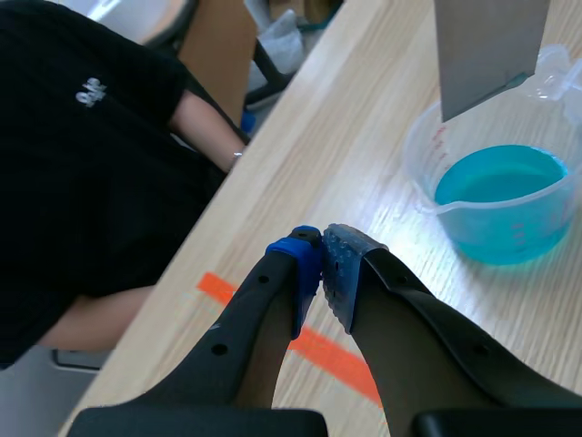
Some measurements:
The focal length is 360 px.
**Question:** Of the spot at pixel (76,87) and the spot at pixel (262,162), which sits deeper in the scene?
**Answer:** the spot at pixel (76,87)

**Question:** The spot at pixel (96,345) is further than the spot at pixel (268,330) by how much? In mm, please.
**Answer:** roughly 440 millimetres

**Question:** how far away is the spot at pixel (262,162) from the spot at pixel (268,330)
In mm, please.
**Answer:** roughly 361 millimetres

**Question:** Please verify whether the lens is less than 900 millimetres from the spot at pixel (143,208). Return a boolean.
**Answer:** true

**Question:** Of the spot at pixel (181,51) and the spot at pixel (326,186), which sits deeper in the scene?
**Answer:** the spot at pixel (181,51)

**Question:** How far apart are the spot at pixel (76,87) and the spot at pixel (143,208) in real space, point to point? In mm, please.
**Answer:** roughly 195 millimetres

